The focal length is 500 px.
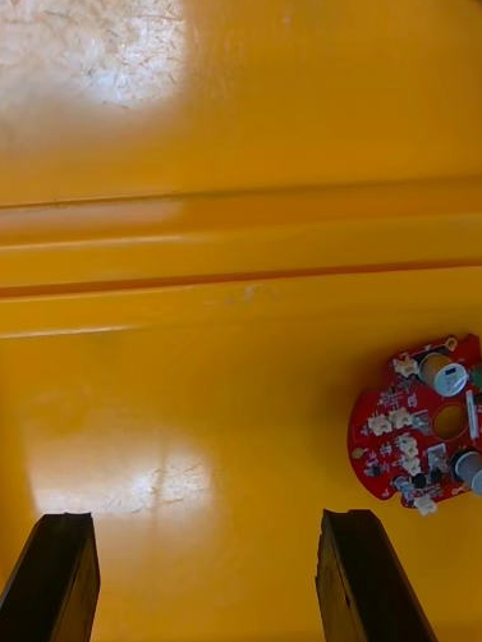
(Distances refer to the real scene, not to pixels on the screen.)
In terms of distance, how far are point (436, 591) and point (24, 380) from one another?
26.6 centimetres

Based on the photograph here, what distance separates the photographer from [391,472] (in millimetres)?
262

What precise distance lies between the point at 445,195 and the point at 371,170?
3.5 centimetres

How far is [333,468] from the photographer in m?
0.275

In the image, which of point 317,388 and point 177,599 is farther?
point 177,599

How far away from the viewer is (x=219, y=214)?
18.9 centimetres

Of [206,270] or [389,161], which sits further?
[389,161]

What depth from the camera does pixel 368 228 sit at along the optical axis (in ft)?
0.547

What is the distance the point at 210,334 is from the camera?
24.4 centimetres

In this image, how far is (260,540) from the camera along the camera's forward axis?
28.9cm

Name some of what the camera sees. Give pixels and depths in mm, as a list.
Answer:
- yellow bin (108, 445): 262 mm

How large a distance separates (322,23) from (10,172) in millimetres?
147

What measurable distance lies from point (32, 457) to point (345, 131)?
22.4 cm

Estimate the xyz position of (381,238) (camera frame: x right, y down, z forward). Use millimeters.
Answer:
(47, -28, 168)

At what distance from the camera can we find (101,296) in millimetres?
170

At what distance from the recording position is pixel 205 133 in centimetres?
21.2

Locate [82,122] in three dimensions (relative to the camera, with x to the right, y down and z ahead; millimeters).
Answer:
(-68, -86, 208)

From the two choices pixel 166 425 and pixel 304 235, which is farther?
pixel 166 425
